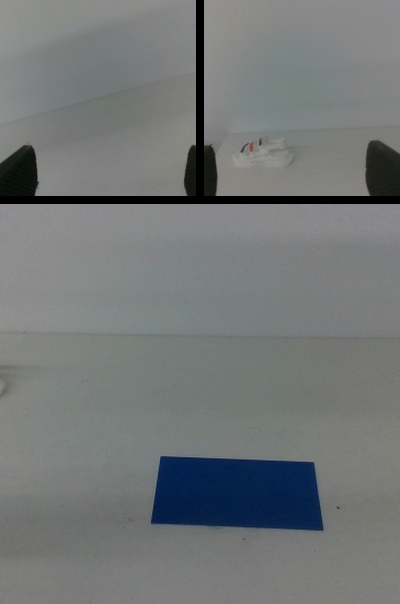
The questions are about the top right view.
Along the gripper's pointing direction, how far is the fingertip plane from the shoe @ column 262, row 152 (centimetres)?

32.4 cm

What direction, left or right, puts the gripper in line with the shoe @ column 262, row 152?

left

